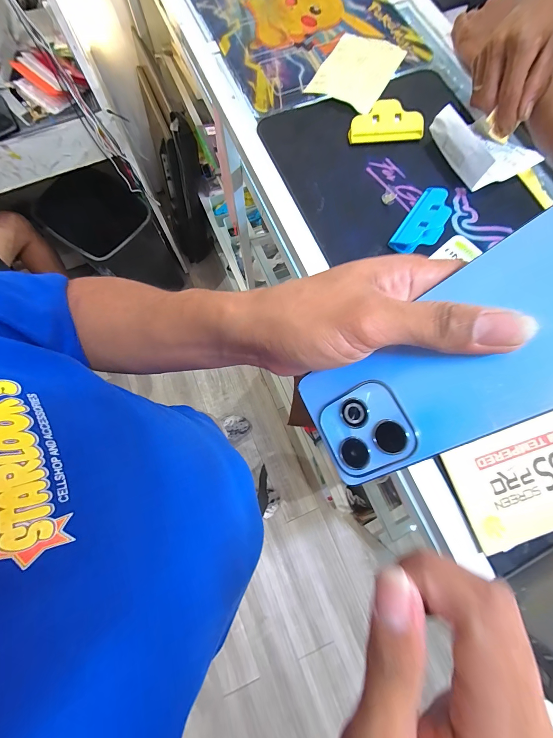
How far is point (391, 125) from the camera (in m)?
0.387
